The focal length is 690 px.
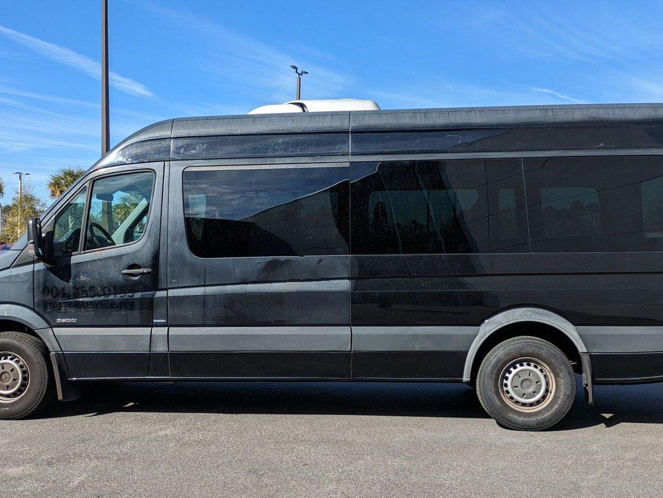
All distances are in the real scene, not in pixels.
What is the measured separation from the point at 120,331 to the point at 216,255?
1091mm

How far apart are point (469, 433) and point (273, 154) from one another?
289 centimetres

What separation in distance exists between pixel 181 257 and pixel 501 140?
2909 millimetres

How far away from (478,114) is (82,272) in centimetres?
370

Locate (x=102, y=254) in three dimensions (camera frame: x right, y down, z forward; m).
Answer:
(-2.02, 0.05, 6.05)

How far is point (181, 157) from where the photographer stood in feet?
20.0

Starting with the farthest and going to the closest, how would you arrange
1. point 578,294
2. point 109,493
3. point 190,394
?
point 190,394 → point 578,294 → point 109,493

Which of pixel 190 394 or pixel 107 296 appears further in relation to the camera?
pixel 190 394

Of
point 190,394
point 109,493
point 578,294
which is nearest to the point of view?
point 109,493

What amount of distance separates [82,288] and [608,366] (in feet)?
15.0

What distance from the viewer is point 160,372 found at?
603cm

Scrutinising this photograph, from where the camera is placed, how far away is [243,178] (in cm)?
603

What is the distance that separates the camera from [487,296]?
228 inches

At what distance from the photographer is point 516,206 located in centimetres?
585

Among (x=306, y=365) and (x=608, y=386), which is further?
(x=608, y=386)

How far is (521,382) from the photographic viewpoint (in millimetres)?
5829

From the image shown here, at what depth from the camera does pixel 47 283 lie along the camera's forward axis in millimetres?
6070

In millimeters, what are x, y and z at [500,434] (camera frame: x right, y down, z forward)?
(1403, 1537, 5713)

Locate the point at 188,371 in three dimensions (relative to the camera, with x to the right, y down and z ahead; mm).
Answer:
(-1255, 1079, 6016)

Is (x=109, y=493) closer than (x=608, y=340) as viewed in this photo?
Yes

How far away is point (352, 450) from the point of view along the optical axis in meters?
5.17

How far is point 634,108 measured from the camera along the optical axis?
5892mm

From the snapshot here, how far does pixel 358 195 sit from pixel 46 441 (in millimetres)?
3238
